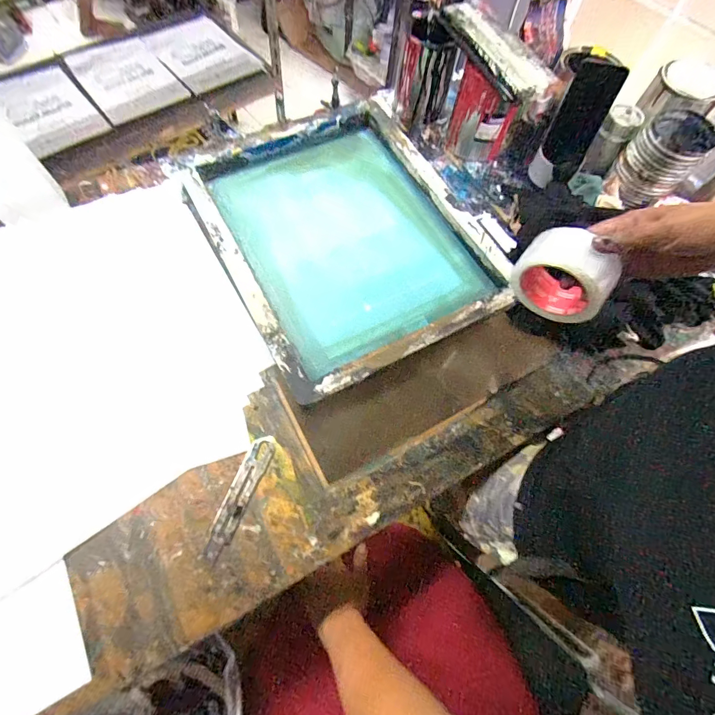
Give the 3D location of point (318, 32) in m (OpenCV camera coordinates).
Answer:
(-0.228, -1.884, 2.166)

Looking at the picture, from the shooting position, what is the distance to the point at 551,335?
23.72 inches

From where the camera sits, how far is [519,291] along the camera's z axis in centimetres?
46.8

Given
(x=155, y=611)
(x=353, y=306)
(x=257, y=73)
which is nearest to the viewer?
(x=155, y=611)

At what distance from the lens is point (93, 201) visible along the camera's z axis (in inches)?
25.93

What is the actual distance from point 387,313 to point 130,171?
553mm

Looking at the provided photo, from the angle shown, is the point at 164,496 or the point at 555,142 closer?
the point at 164,496

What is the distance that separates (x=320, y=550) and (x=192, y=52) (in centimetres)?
173.7

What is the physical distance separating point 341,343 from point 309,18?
7.996 feet

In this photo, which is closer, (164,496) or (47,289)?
(164,496)

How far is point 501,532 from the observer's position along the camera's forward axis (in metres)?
0.51

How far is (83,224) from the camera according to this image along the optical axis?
667 mm

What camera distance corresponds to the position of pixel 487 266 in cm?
63.0

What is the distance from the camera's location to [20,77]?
4.073ft

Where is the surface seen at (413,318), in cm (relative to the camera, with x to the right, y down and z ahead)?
(9.0, -6.4, 60.7)

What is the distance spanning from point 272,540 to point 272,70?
1635mm

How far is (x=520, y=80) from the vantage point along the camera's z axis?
56.8cm

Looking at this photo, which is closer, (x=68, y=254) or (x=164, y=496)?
(x=164, y=496)

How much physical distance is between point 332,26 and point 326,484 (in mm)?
2599

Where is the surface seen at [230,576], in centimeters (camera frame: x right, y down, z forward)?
(-15.0, 26.0, 44.5)

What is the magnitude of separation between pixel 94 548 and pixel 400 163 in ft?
2.52

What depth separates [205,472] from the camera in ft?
1.62

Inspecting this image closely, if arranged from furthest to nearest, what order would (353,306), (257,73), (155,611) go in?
1. (257,73)
2. (353,306)
3. (155,611)
